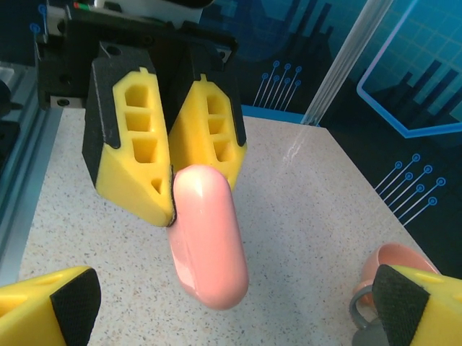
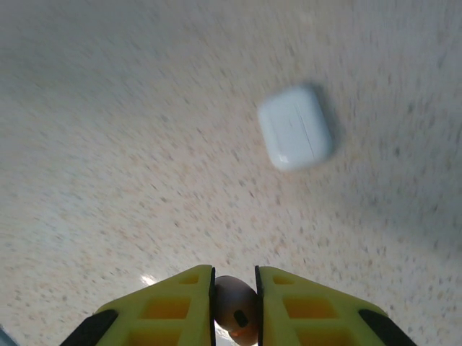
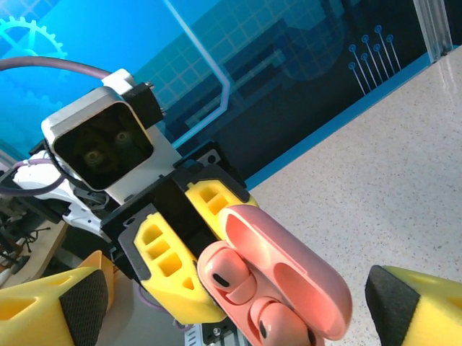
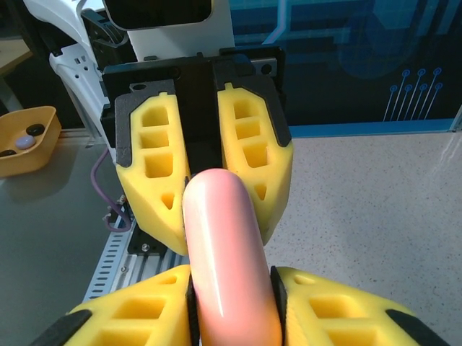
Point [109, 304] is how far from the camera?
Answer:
6.5 cm
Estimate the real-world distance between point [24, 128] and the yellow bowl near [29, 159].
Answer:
20.5 cm
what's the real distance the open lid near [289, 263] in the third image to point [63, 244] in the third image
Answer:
189.2 cm
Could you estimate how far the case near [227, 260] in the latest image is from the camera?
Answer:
7.3 cm
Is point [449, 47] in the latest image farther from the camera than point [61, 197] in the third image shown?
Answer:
Yep
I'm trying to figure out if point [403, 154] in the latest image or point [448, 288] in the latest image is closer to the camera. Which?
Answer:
Point [448, 288] in the latest image
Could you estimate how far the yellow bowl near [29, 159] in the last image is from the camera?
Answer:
68.0 cm
